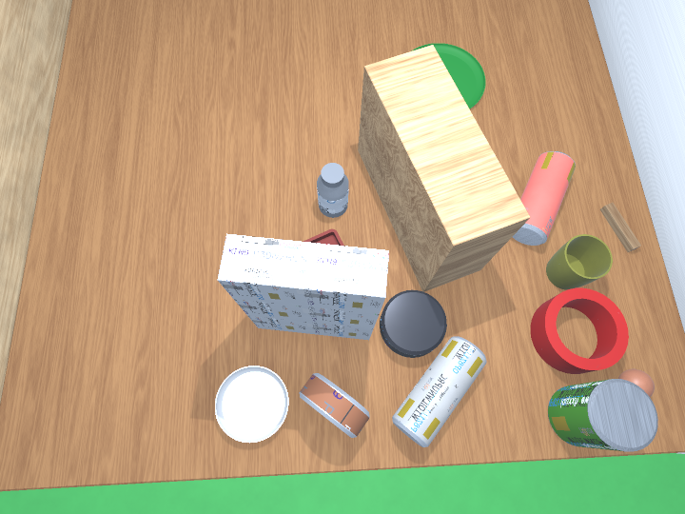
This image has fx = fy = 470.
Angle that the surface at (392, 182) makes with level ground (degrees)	90
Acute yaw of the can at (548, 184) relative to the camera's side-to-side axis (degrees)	63
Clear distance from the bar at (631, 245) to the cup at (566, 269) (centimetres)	7
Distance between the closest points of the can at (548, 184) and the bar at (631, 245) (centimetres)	6
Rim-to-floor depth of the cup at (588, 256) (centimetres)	6
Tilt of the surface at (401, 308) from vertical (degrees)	90
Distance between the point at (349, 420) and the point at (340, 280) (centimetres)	19
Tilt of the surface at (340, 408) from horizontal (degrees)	12
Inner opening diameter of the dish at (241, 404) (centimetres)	9
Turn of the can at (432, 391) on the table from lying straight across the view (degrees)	51
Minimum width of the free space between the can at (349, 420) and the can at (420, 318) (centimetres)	8
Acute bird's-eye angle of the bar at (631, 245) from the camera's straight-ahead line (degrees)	24
